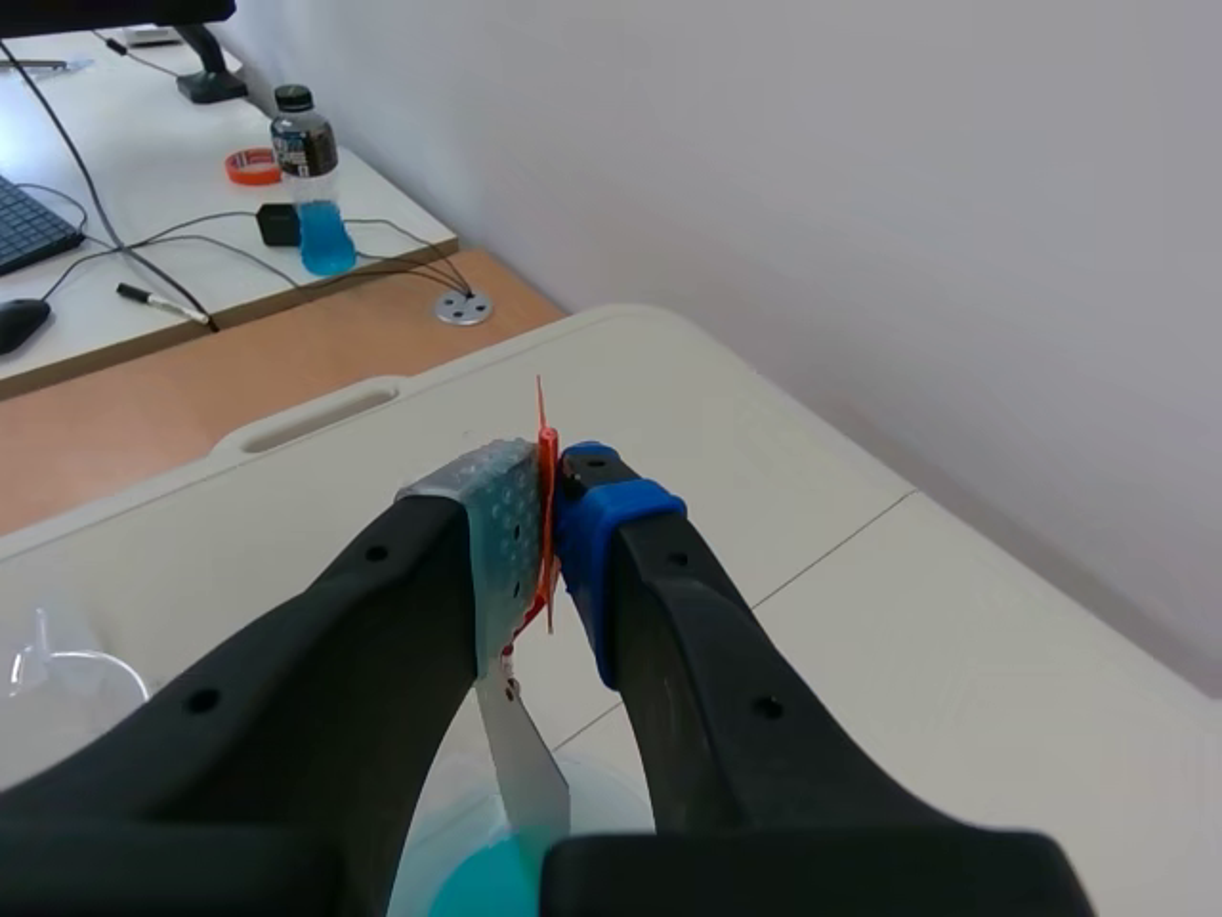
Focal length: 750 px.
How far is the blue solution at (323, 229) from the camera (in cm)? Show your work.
Real span ≈ 8.9 cm
Edge pixels: (318, 202), (332, 273)
Span in the image = √((332 - 318)² + (273 - 202)²) = 72 px
Depth = focal length · real span / span in the image = 750 · 8.9 / 72 = 92.7 cm
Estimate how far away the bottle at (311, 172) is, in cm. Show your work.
Real span ≈ 22.4 cm
Edge pixels: (289, 84), (337, 271)
Span in the image = √((337 - 289)² + (271 - 84)²) = 193 px
Depth = focal length · real span / span in the image = 750 · 22.4 / 193 = 87.0 cm
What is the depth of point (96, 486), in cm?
70.2
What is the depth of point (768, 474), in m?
0.470
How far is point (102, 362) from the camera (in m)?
0.832
